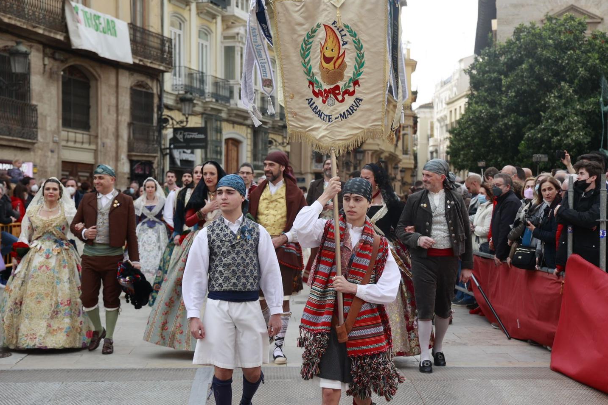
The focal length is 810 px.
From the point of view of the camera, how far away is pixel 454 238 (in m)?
7.30

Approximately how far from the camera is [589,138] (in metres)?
32.7

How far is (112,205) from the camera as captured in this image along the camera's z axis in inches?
319

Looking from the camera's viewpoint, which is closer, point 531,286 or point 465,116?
point 531,286

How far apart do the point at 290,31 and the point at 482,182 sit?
580cm

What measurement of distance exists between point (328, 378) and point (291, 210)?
10.8 ft

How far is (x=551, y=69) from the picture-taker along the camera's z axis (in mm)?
34177

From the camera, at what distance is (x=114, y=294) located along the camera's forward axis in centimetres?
811

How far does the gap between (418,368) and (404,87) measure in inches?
111

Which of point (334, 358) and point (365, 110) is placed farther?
point (365, 110)

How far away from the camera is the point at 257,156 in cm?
4011

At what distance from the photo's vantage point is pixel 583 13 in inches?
1735

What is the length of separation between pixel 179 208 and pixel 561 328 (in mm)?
3976

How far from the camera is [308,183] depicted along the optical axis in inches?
1756

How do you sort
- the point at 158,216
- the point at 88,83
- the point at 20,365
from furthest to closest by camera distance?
the point at 88,83 > the point at 158,216 > the point at 20,365

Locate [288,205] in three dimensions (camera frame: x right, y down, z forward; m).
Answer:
(-0.15, 0.03, 7.84)

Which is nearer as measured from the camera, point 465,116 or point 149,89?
point 149,89

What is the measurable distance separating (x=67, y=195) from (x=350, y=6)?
4259 millimetres

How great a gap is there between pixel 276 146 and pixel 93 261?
118ft

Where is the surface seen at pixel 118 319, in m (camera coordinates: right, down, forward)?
(-2.34, 1.49, 10.41)

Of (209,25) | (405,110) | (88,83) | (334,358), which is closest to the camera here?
(334,358)

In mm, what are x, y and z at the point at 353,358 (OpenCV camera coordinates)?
(286, 909, 4705)

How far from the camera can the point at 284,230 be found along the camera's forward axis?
7885 mm
